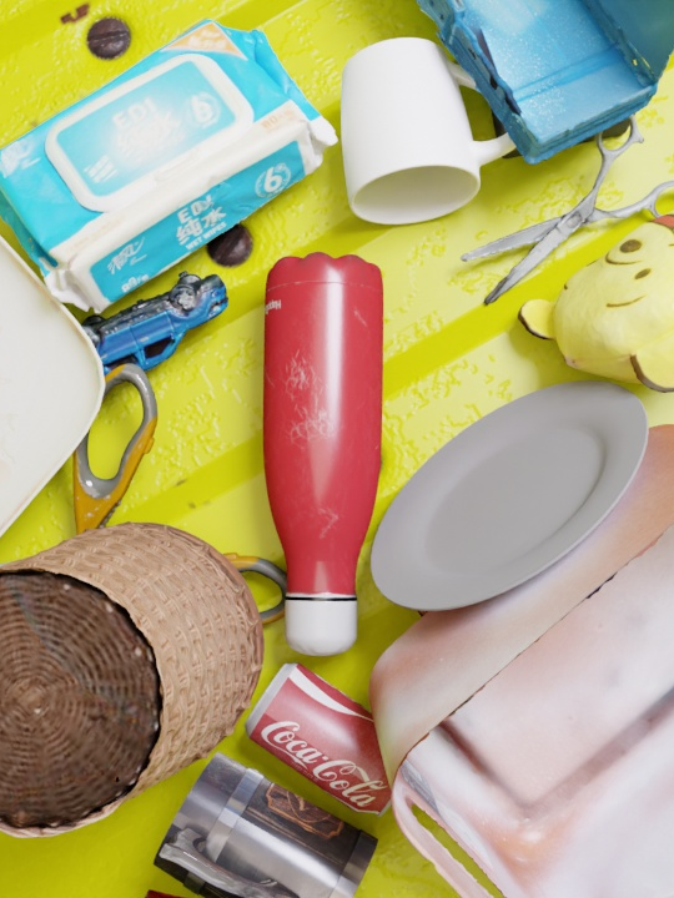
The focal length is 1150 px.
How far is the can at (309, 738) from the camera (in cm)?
68.6
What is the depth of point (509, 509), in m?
0.639
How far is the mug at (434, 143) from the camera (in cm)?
70.3
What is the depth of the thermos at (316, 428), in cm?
69.4
